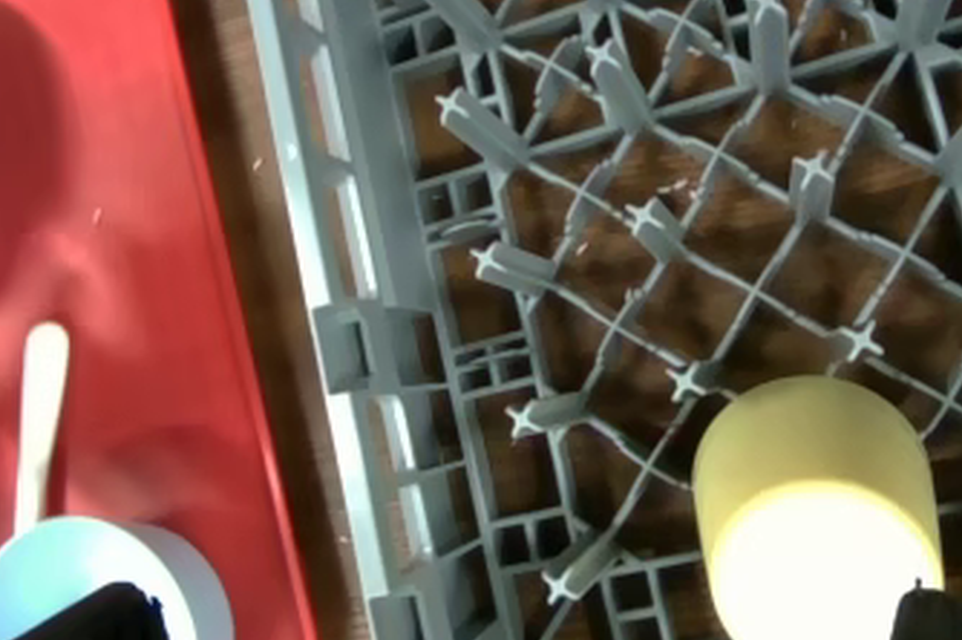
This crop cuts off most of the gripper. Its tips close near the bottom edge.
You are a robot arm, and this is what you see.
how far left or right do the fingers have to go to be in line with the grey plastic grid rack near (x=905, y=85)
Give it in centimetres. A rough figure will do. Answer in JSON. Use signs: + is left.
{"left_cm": -14}
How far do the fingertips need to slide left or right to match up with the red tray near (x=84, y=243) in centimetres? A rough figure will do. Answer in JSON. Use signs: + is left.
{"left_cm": 21}
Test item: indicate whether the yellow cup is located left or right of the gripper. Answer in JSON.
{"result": "right"}
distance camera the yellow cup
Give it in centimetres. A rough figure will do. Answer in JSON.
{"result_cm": 23}
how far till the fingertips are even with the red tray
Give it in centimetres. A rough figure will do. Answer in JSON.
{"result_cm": 35}
